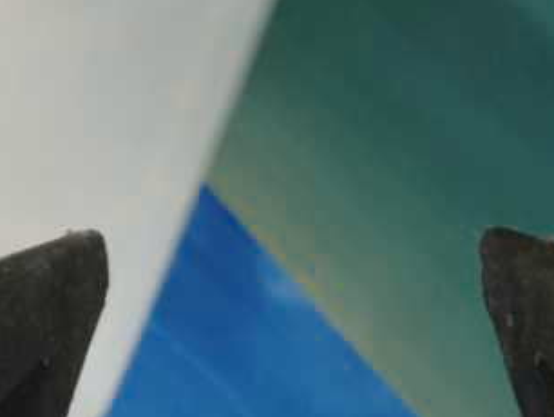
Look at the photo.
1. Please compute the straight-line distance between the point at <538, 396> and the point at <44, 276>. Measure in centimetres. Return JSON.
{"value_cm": 5.7}
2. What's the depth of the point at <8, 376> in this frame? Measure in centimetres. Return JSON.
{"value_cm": 12.1}
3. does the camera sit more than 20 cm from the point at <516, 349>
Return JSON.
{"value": false}
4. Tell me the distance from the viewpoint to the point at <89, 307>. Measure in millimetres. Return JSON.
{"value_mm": 148}
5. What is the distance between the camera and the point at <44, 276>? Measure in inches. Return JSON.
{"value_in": 5.2}
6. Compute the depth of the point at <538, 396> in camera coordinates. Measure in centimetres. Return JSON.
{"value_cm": 13.3}
